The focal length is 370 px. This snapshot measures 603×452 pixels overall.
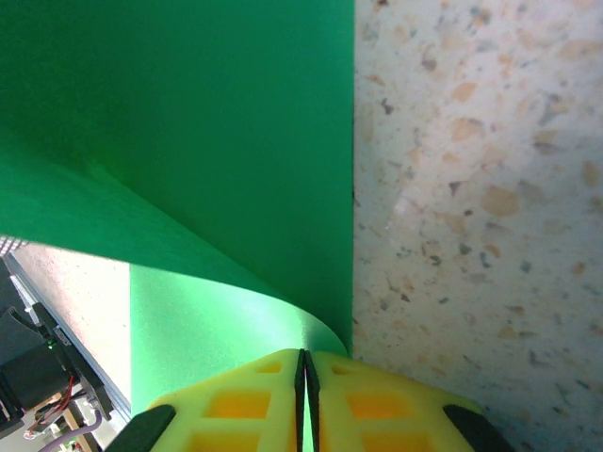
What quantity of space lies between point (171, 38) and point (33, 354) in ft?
1.66

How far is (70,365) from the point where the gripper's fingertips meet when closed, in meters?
0.46

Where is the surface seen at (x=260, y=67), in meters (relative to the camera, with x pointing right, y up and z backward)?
(-0.007, 0.028, -0.062)

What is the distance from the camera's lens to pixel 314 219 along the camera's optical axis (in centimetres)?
6.9

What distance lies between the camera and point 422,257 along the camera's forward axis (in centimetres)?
5.9

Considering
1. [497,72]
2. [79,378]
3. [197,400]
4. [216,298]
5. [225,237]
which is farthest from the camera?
[79,378]

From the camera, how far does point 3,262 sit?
0.66m

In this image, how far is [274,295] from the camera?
0.08 metres

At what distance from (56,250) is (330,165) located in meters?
0.29

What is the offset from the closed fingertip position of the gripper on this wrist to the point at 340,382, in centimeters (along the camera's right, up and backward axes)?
(0.6, 0.5, 2.3)

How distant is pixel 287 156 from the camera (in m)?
0.07

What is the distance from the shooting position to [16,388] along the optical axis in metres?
0.41

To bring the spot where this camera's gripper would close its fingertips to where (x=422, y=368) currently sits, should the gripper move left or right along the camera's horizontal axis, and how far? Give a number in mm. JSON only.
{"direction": "right", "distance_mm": 21}

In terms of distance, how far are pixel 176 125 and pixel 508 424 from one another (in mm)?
85

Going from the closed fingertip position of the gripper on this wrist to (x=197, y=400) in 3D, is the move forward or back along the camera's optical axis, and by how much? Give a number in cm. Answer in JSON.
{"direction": "back", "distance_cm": 2.9}

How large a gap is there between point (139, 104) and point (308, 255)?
0.05 m

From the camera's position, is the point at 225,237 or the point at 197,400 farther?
the point at 225,237

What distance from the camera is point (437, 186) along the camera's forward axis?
52 mm

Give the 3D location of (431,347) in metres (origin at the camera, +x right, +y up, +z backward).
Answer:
(0.023, -0.021, -0.065)

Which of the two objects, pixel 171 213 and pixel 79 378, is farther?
pixel 79 378

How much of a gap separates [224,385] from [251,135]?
0.157 ft

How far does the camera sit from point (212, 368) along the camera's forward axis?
13.0cm

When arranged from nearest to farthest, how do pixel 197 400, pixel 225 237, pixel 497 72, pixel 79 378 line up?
pixel 497 72 → pixel 197 400 → pixel 225 237 → pixel 79 378

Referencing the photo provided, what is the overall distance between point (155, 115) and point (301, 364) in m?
0.06

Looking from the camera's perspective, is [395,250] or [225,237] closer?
[395,250]

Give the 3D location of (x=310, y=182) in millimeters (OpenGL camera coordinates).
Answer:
(1, 9, -66)

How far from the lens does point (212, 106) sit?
0.07m
